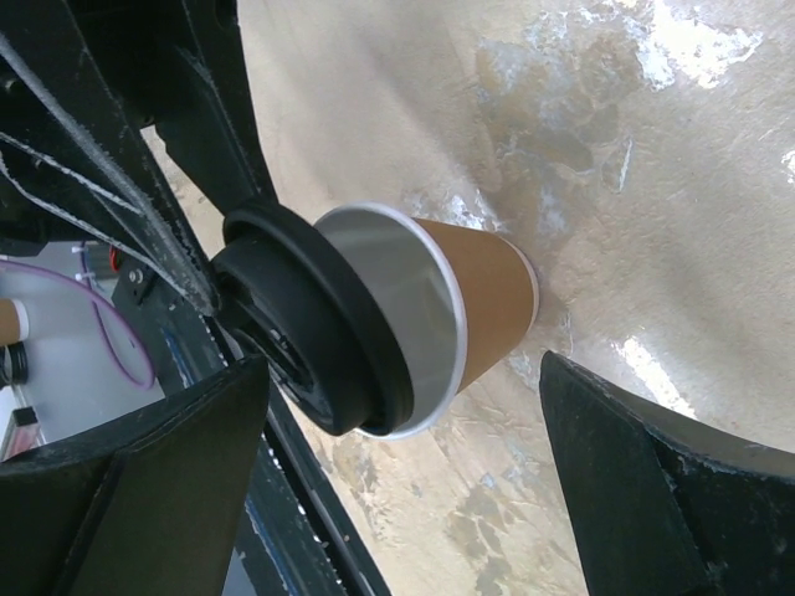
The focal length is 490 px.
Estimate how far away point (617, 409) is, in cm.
9.7
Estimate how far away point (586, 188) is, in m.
0.21
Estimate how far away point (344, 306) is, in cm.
12.6
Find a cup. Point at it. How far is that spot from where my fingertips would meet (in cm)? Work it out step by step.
Where the fingertips would meet: at (402, 364), depth ~ 14.9 cm
Cup: at (15, 325), depth ~ 70.1 cm
Forward = object depth - fingertip depth = 70.1 - 14.9 = 55.2 cm
Right of the fingertips ~ -56.8 cm
Down from the fingertips ~ 1.2 cm
Total distance = sqrt(forward**2 + right**2 + down**2) = sqrt(55.2**2 + (-56.8)**2 + 1.2**2) = 79.2 cm
